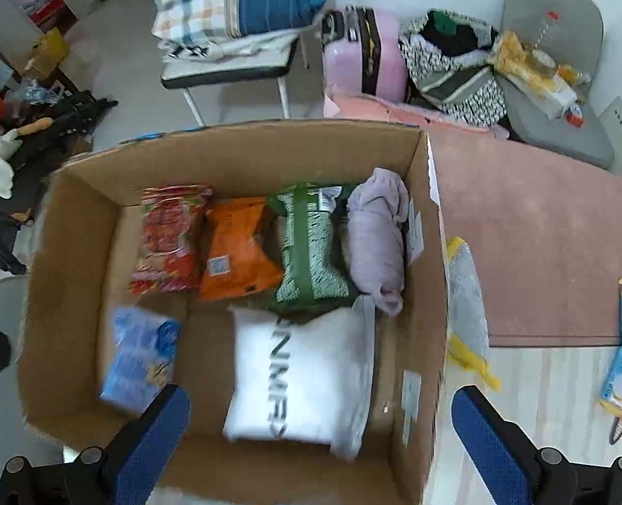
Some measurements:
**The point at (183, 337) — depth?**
Approximately 26.9 cm.

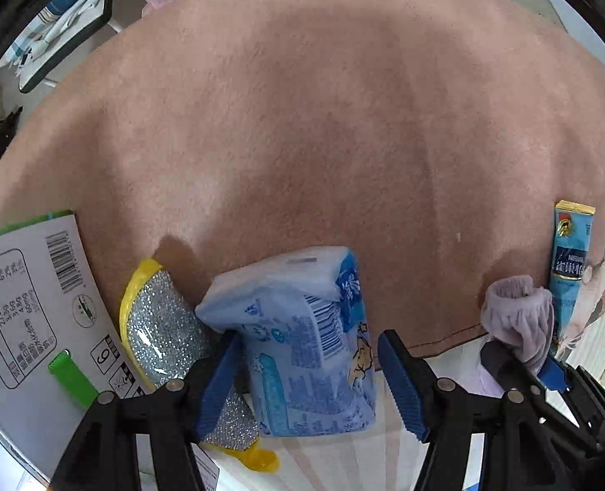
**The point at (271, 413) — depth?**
Approximately 9.7 cm.

